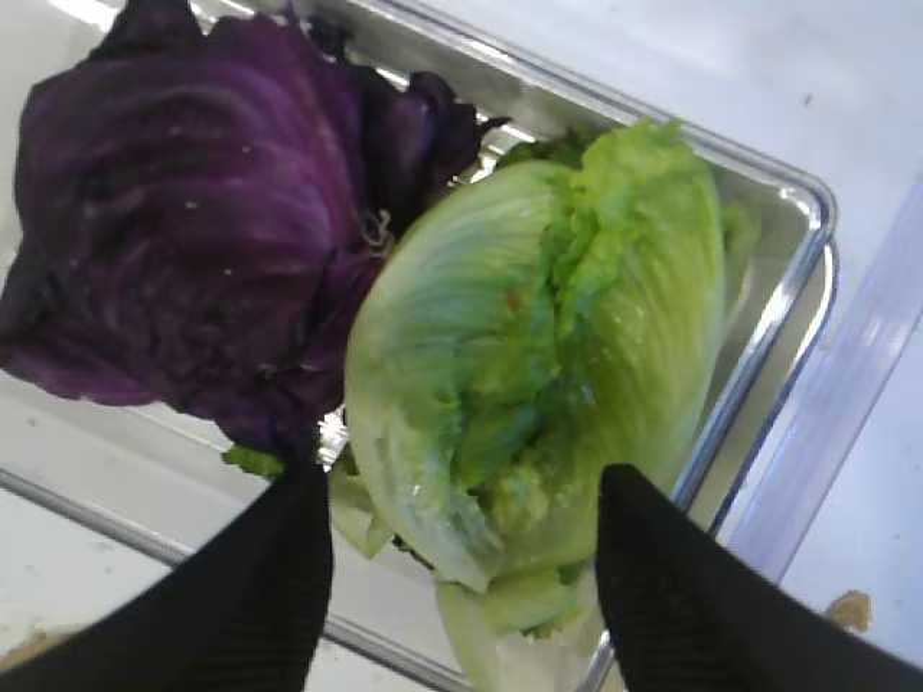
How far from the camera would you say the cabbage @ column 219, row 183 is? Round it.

around 16 centimetres

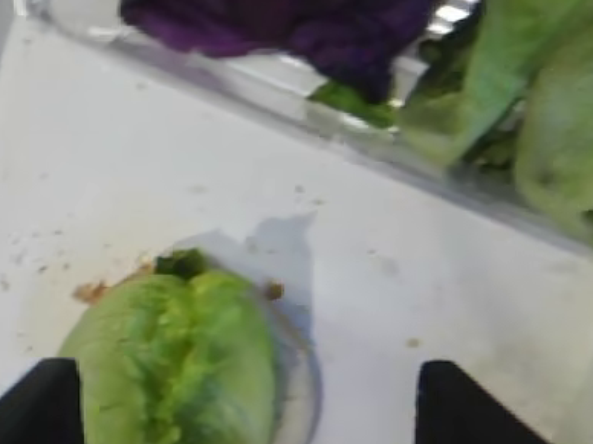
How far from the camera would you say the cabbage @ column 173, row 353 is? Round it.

around 24 centimetres

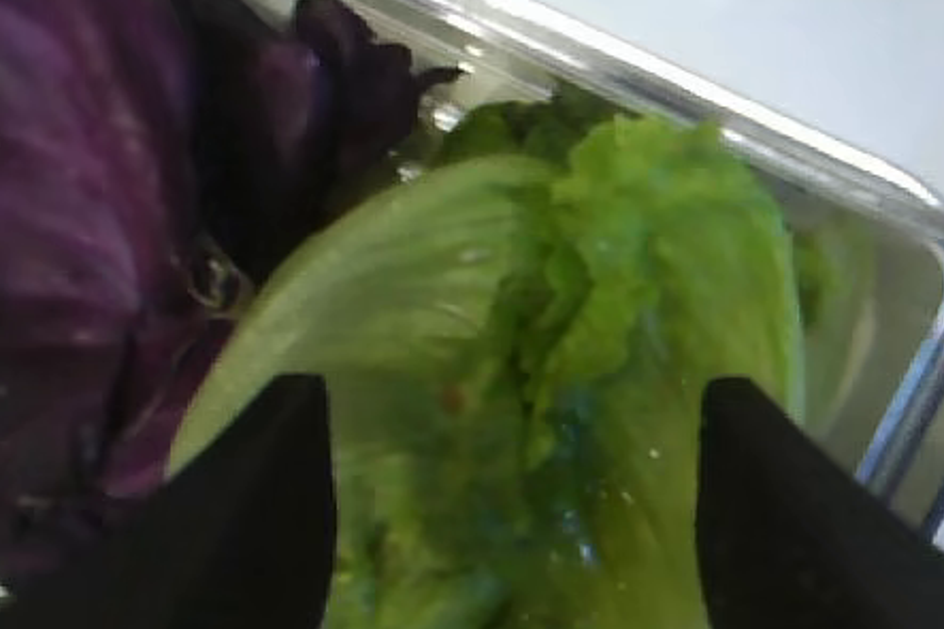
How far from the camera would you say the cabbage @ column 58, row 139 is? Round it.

around 13 centimetres

